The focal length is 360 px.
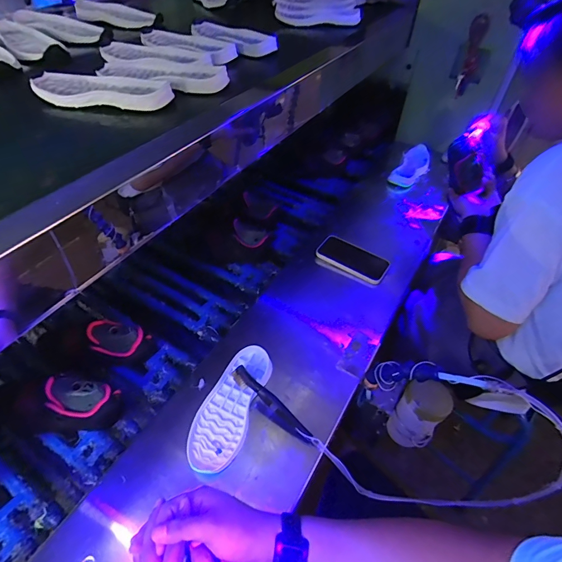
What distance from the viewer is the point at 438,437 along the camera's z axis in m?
1.245

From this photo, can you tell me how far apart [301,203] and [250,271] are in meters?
0.316

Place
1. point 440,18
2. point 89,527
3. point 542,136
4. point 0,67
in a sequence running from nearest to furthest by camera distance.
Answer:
point 89,527 → point 0,67 → point 542,136 → point 440,18

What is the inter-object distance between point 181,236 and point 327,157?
0.511m

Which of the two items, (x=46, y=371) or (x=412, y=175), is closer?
(x=46, y=371)

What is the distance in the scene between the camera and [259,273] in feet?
2.690

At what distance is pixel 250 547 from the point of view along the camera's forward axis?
0.392 m

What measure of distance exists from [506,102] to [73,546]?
126.8 centimetres

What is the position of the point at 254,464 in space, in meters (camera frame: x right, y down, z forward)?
(-0.038, 0.262, 0.517)

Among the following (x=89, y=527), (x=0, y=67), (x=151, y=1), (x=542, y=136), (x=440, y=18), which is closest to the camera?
(x=89, y=527)

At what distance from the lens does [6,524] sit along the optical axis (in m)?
0.490

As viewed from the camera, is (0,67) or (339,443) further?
(339,443)

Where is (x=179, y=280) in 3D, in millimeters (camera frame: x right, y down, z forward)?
(-226, -1, 805)

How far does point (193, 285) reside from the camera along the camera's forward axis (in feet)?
2.602

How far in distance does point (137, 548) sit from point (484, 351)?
26.23 inches

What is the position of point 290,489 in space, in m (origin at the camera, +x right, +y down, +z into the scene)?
(0.014, 0.288, 0.501)

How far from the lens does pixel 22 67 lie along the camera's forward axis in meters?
0.630

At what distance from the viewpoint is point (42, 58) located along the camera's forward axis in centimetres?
64.2

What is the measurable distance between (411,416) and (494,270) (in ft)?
0.905

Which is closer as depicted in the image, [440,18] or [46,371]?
[46,371]

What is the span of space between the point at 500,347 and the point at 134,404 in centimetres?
66.8

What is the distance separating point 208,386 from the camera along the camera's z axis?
597mm

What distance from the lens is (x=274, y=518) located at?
0.427 m
